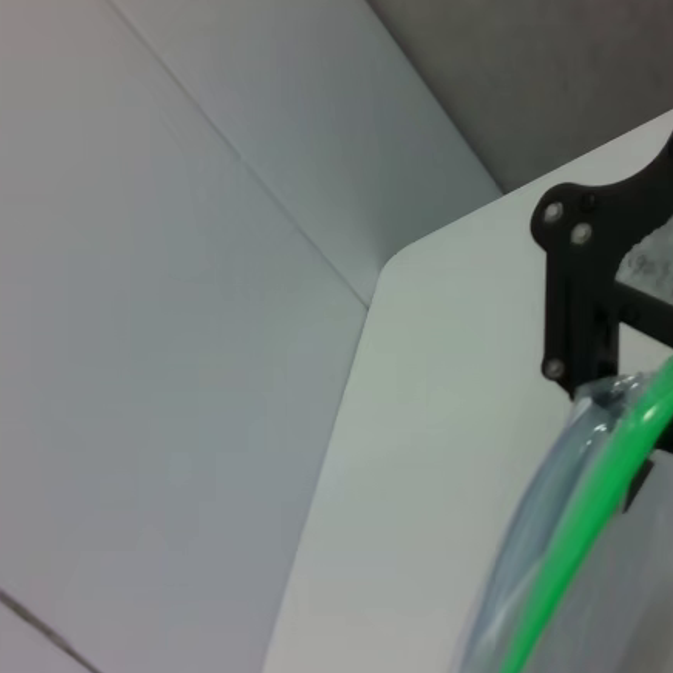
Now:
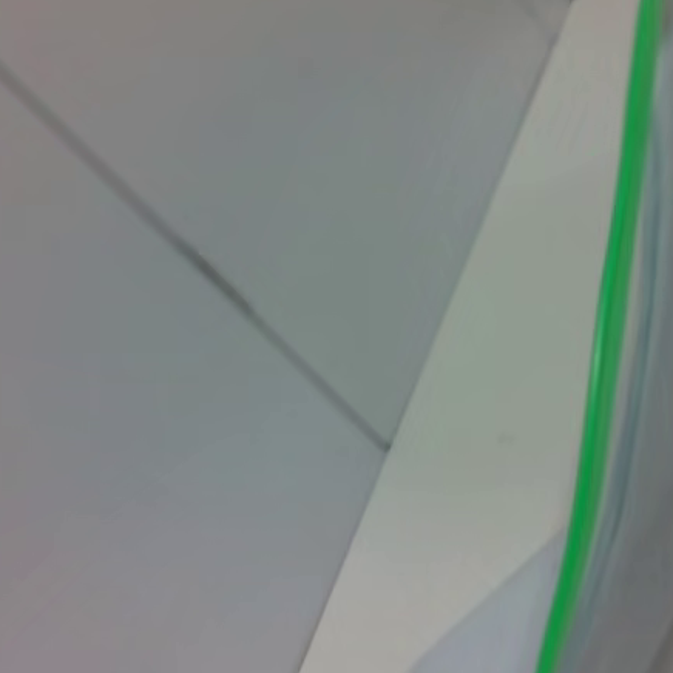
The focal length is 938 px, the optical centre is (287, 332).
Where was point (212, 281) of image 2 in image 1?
[22, 616]
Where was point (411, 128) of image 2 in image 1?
[231, 413]
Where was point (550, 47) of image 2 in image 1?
[360, 313]
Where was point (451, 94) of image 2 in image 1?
[268, 373]
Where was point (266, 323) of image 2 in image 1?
[84, 650]
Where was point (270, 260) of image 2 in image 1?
[88, 577]
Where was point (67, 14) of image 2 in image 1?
out of view
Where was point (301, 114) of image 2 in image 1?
[117, 418]
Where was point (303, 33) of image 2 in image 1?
[116, 337]
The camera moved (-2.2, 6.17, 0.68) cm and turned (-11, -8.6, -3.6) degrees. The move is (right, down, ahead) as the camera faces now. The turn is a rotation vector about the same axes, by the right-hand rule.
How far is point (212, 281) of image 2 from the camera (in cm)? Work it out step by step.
Same point in image 1: (22, 616)
Lens distortion: small
Without the rotation = (22, 616) rotated by (11, 8.6, 3.6) degrees = (165, 411)
Disparity in y = 411 - 281 = 130 px
Pixels from centre = 411 - 332 = 79 px
Depth = (focal length * move down - pixels from centre * move ahead) / disparity = (938 * 6.17 - 79 * 0.68) / 130 = (5787.46 - 53.72) / 130 = 5733.74 / 130 = 44.1 cm
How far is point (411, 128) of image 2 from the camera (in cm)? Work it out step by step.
Same point in image 1: (231, 413)
Lens distortion: small
Without the rotation = (231, 413) rotated by (11, 8.6, 3.6) degrees = (373, 233)
Disparity in y = 233 - 128 = 105 px
Pixels from centre = 233 - 332 = -99 px
Depth = (focal length * move down - pixels from centre * move ahead) / disparity = (938 * 6.17 - (-99) * 0.68) / 105 = (5787.46 - (-67.32)) / 105 = 5854.78 / 105 = 55.8 cm
